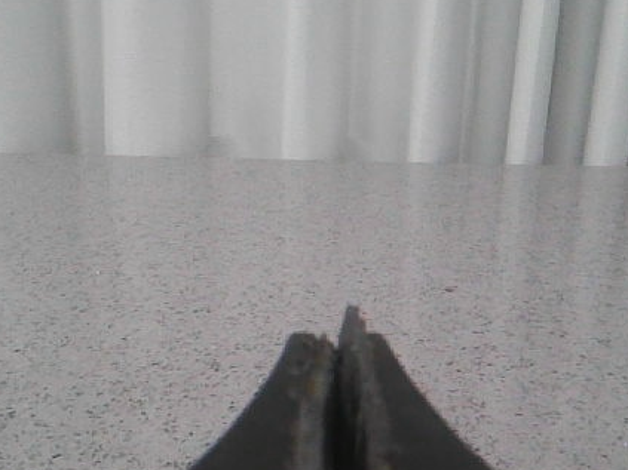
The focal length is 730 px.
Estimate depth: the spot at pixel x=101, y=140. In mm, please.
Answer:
755 mm
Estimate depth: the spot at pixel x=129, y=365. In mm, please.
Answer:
342 mm
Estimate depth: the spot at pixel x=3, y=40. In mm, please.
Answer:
713 mm
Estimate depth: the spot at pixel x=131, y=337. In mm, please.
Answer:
368 mm
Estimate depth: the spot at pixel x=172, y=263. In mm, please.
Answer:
465 mm
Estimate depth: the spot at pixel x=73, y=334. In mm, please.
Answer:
370 mm
